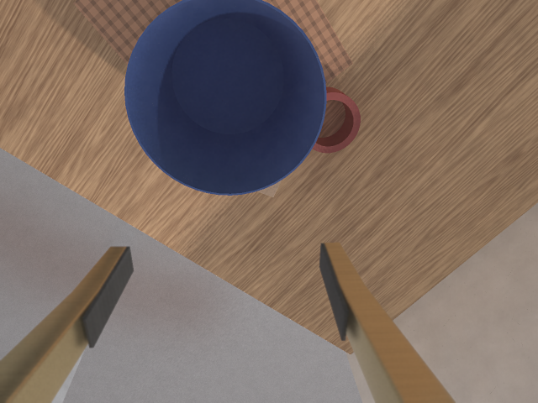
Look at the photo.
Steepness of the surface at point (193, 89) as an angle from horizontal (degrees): 0
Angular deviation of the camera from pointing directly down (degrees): 28
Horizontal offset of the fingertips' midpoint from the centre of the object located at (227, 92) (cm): 2
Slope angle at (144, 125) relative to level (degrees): 85
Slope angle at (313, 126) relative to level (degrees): 87
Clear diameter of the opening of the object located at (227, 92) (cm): 23
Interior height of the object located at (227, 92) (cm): 18
